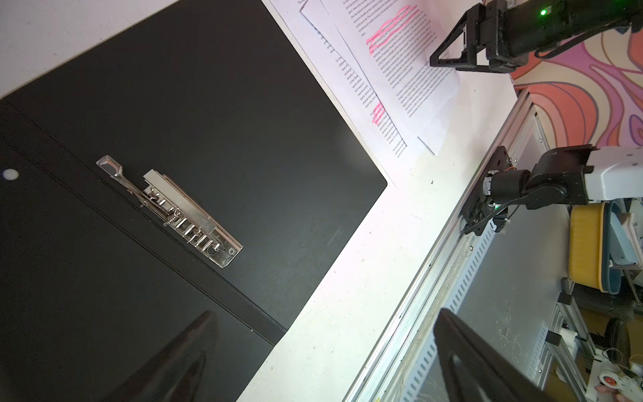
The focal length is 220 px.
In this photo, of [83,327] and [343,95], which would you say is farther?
[343,95]

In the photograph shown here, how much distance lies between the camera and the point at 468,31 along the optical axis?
1.008 ft

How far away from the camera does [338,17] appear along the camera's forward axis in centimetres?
30.5

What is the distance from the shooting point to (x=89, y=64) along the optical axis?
187mm

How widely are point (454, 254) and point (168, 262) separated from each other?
0.446 meters

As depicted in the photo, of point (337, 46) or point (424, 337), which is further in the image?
point (424, 337)

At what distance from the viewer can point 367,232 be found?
1.068 feet

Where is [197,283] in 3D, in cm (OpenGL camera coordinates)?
(-12.5, -7.9, -22.2)

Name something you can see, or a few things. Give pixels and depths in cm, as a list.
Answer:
- folder [243,121]: 24.5 cm
- files [399,62]: 35.8 cm

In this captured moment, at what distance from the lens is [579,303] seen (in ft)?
2.118

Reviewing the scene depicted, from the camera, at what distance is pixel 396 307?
35.2 centimetres

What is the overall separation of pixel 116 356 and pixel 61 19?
0.265 meters

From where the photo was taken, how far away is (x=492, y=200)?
1.465 ft

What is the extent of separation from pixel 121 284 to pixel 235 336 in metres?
0.115

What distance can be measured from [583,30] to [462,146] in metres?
0.201

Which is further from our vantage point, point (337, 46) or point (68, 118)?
point (337, 46)

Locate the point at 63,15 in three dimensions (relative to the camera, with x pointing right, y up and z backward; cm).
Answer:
(-21.1, 13.9, -18.1)

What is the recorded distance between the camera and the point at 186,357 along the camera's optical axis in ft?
0.240
